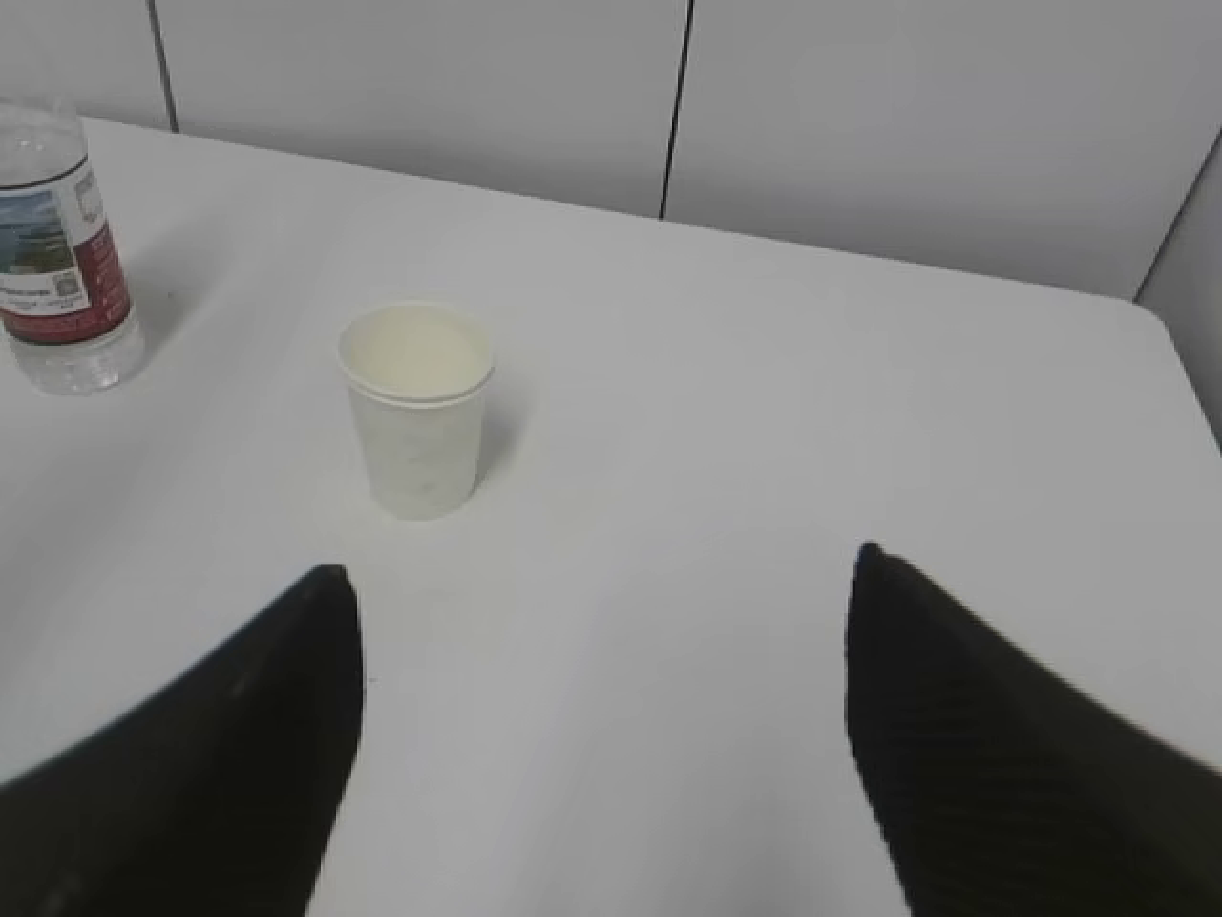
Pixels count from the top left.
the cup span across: 62 mm
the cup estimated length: 106 mm
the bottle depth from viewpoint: 464 mm
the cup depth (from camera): 413 mm
